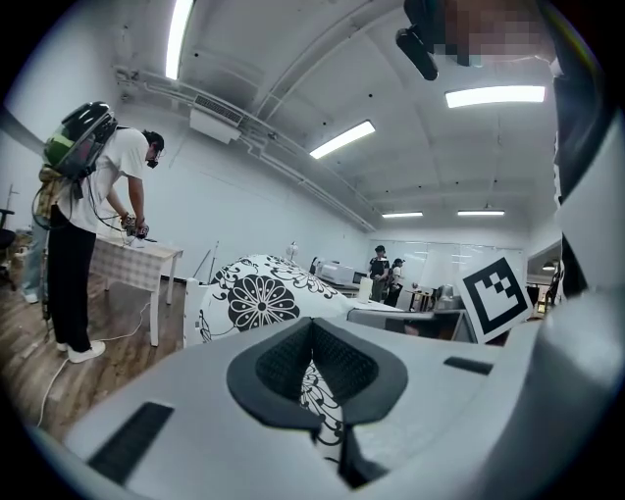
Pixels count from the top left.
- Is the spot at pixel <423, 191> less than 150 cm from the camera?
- No.
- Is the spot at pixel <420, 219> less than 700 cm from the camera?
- Yes.
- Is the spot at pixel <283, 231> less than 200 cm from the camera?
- No.
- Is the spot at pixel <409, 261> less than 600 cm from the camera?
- Yes.
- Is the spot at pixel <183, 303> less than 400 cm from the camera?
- Yes.
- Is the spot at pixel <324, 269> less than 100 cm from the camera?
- No.
